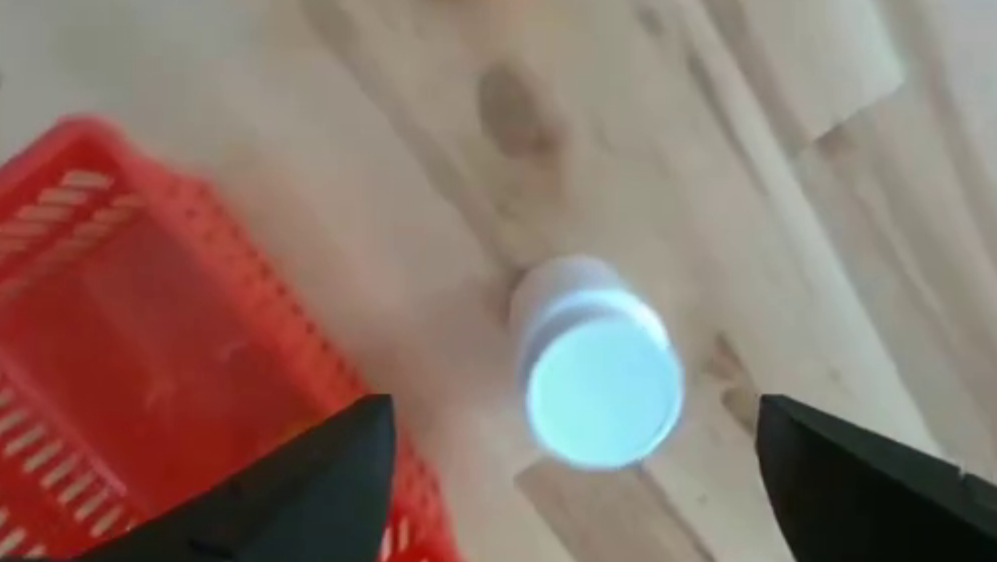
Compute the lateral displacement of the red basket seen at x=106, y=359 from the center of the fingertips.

To line the gripper up with the red basket seen at x=106, y=359, it needs to move 145 millimeters to the left.

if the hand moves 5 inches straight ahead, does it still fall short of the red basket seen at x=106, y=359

no

